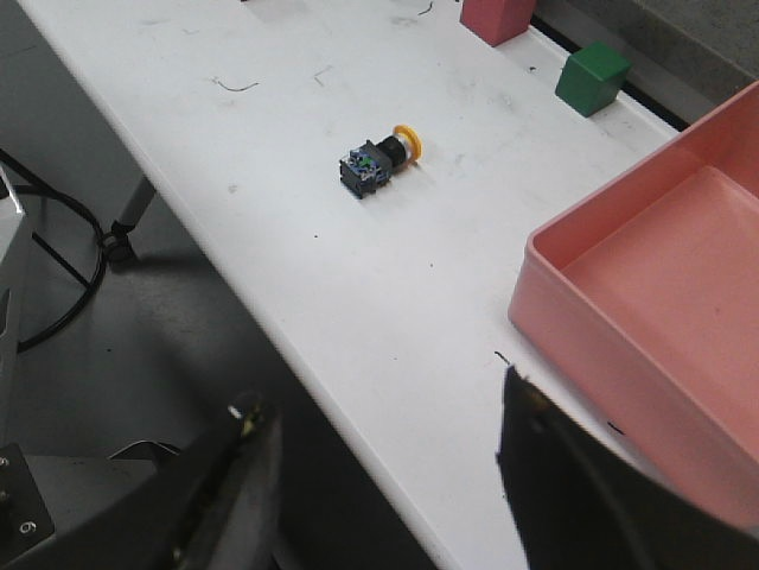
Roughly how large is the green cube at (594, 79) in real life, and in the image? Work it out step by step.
Real size ≈ 6.2 cm
Opposite edges: (566, 63), (616, 93)
Size in pixels = √((616 − 566)² + (93 − 63)²) = 58 px
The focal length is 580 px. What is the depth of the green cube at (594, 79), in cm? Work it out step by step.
Depth = focal length × real size ÷ size in pixels = 580 × 6.2 ÷ 58 = 62.0 cm
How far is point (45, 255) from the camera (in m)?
1.325
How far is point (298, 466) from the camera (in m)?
1.110
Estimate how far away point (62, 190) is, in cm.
142.1
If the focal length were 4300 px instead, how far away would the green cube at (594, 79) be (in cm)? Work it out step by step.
Depth = focal length × real size ÷ size in pixels = 4300 × 6.2 ÷ 58 = 459.7 cm
